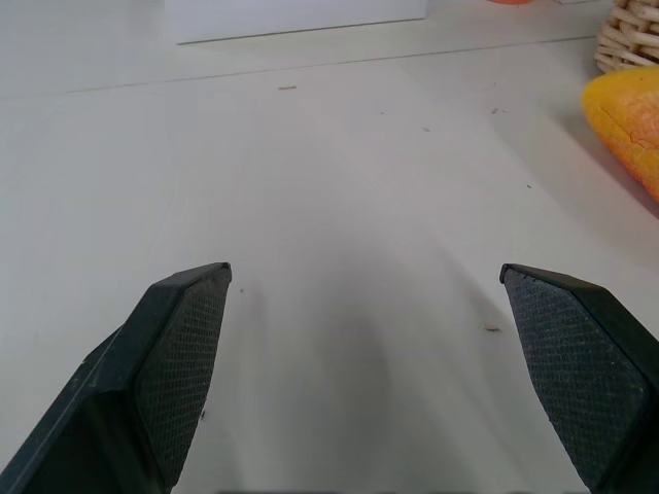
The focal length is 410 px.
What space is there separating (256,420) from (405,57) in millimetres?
252

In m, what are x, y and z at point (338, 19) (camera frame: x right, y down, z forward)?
(0.006, -0.170, 0.298)

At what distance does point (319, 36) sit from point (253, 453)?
284mm

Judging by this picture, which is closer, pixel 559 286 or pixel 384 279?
pixel 559 286

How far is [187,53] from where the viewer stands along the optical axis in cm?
27.9

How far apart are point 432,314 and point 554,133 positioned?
139mm

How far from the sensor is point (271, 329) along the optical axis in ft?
0.426

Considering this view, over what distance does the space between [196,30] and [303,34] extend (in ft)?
0.249

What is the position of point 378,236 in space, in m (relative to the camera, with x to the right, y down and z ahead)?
(0.019, -0.005, 0.158)

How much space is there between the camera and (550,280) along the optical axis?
0.081 m

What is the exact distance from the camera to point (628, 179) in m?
0.184

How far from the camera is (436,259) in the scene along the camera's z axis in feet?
0.491

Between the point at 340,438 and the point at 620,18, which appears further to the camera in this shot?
the point at 620,18

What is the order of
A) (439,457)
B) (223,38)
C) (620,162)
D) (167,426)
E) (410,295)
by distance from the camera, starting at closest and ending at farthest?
(167,426) < (439,457) < (410,295) < (620,162) < (223,38)

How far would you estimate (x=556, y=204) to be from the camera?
172 mm

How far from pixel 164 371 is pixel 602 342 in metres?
0.071

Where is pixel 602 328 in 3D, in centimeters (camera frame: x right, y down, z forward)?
(4.4, 1.3, 6.5)

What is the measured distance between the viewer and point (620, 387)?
0.061m

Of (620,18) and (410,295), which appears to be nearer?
(410,295)

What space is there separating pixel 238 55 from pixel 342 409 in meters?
0.250

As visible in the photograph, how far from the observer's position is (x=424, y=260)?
149 mm

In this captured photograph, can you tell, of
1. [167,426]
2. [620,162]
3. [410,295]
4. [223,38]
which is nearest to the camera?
[167,426]

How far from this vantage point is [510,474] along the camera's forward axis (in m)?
0.099
